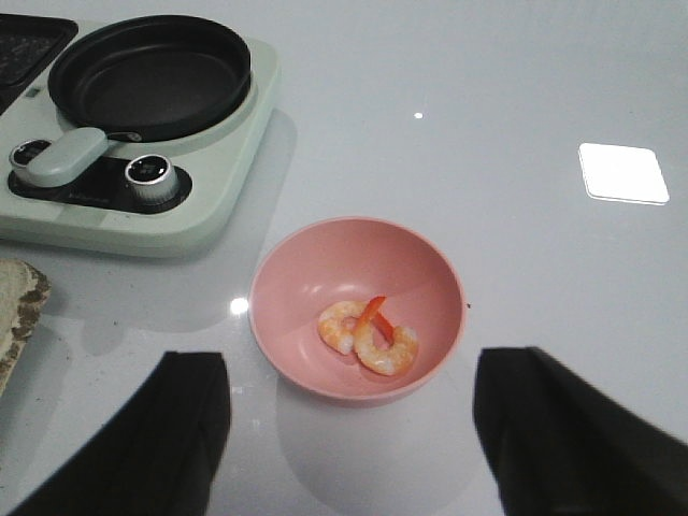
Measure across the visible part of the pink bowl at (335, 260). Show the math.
Real size ~ 13.0 cm
Edges: (263, 262), (448, 355)
Size in the image = sqrt((448 - 263)**2 + (355 - 262)**2) = 207 px
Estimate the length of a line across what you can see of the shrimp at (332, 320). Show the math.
Real size ~ 2.3 cm
Edges: (320, 317), (352, 327)
Size in the image = sqrt((352 - 320)**2 + (327 - 317)**2) = 34 px
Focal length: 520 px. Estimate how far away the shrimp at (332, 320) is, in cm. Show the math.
Distance from the camera = focal length * real size / size in the image = 520 * 2.3 / 34 = 35.2 cm
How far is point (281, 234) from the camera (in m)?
0.432
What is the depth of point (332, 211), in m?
0.449
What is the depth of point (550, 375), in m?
0.092
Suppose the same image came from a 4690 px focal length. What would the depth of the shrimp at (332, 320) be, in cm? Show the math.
Distance from the camera = focal length * real size / size in the image = 4690 * 2.3 / 34 = 317.3 cm
